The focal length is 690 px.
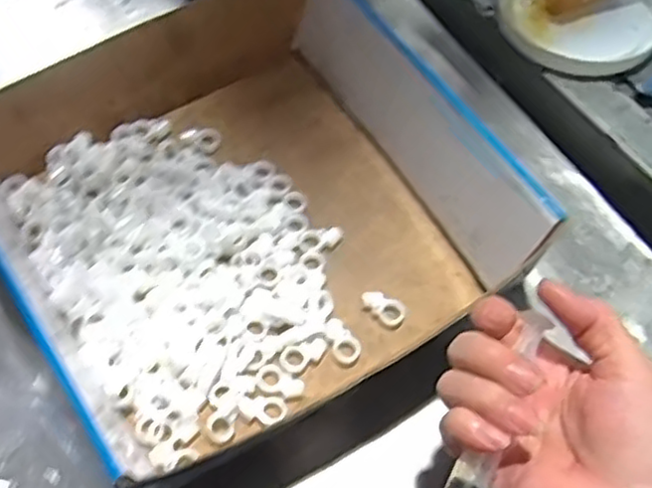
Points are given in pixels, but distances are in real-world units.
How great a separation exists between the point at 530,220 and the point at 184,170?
24.2cm

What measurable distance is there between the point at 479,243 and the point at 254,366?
17.3 centimetres

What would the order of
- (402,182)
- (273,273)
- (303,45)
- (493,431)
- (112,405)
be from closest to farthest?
1. (493,431)
2. (112,405)
3. (273,273)
4. (402,182)
5. (303,45)

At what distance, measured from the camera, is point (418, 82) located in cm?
48.8

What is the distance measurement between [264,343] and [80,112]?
0.726 ft

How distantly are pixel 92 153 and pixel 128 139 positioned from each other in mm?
30

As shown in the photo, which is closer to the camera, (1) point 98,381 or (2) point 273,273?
(1) point 98,381

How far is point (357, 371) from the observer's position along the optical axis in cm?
44.3

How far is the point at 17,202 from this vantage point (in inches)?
19.25

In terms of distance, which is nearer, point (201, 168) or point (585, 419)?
point (585, 419)

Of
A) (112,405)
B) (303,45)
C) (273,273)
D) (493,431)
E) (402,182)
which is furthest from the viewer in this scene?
(303,45)

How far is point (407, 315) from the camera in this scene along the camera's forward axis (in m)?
0.467

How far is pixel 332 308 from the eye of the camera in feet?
1.508

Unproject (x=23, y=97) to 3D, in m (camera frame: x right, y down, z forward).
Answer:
(-0.207, -0.099, 0.472)

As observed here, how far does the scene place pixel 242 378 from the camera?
431mm

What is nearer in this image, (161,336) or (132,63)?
(161,336)

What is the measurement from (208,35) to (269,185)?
12.4 centimetres

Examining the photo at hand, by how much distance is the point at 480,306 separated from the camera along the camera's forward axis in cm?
33.4

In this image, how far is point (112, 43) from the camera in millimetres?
490

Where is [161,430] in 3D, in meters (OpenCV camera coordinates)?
(-0.099, 0.112, 0.404)

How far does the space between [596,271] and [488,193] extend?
0.110m

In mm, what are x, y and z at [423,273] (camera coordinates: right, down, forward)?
(68, 21, 491)

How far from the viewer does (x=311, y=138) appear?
545mm
